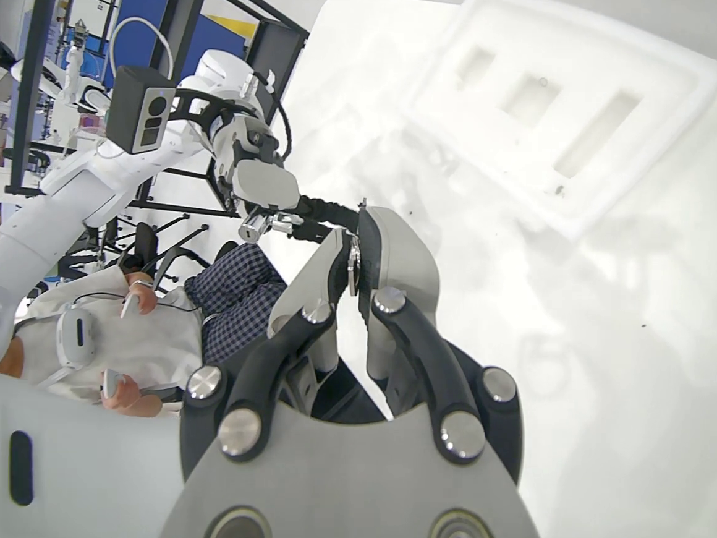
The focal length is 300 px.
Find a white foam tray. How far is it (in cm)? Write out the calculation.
Pixel: (559, 101)
Opposite edges: (498, 182), (609, 18)
Span in pixels = √((609 - 498)² + (182 - 18)²) = 198 px
True span ≈ 21.0 cm
Distance = focal length · true span / span in pixels = 300 · 21.0 / 198 = 31.8 cm
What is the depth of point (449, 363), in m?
0.066
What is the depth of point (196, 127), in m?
0.337
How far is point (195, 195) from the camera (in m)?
2.515
